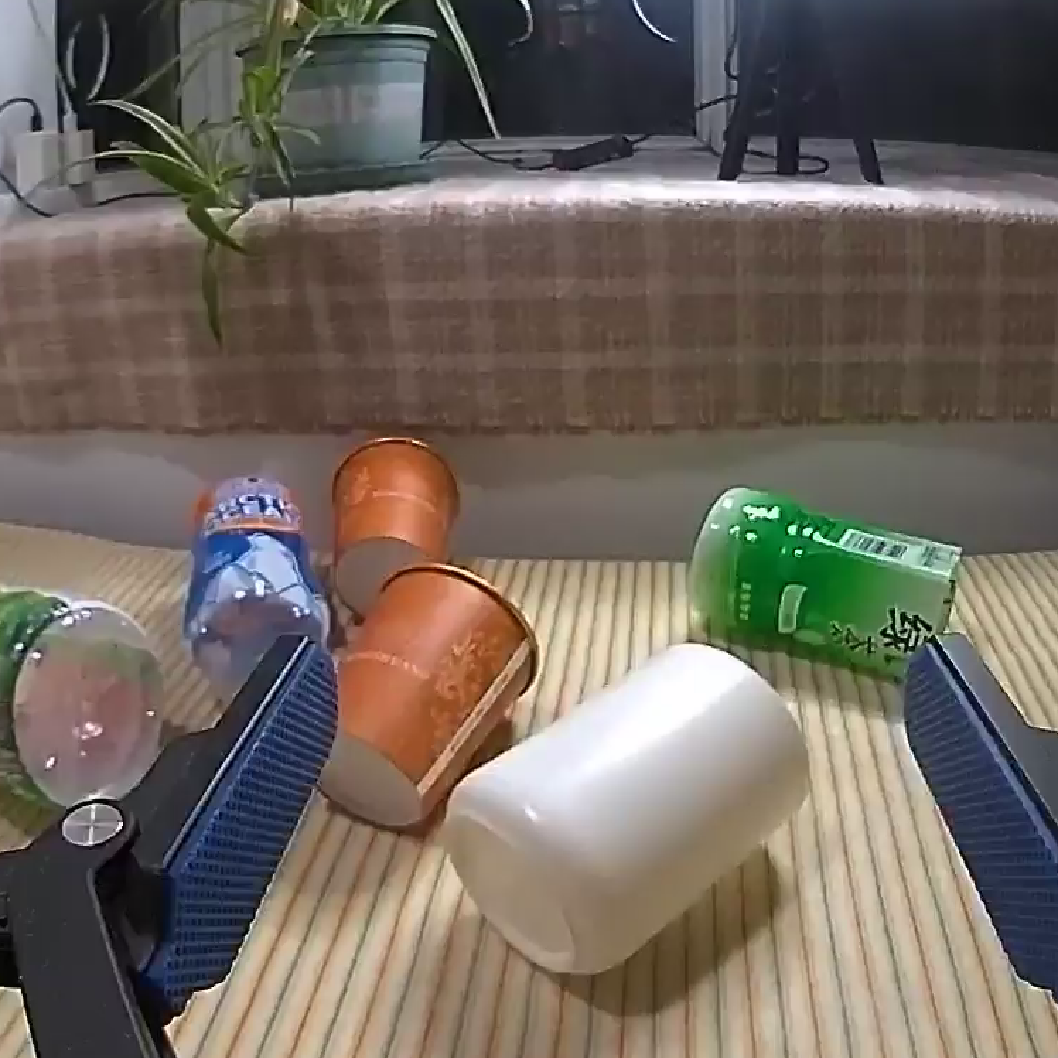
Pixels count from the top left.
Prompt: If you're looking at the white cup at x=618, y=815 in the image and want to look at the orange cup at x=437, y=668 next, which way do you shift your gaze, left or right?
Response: left

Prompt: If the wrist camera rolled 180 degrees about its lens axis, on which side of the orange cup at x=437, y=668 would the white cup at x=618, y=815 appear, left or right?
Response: left

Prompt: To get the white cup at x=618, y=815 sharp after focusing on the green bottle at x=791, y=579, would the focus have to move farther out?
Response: no

